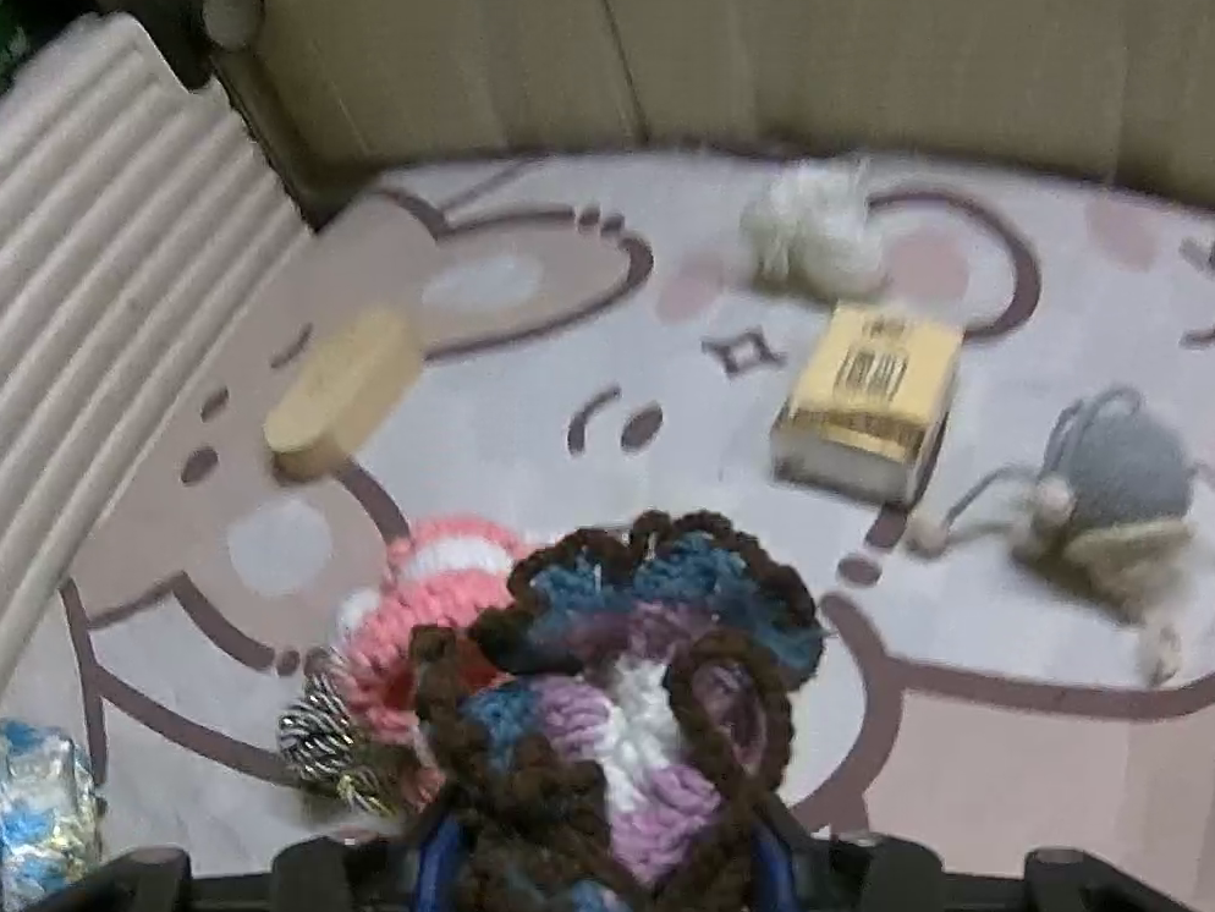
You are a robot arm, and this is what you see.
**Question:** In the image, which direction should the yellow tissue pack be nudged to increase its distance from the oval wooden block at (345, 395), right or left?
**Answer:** Right.

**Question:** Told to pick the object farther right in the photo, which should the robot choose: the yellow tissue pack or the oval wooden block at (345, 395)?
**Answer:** The yellow tissue pack.

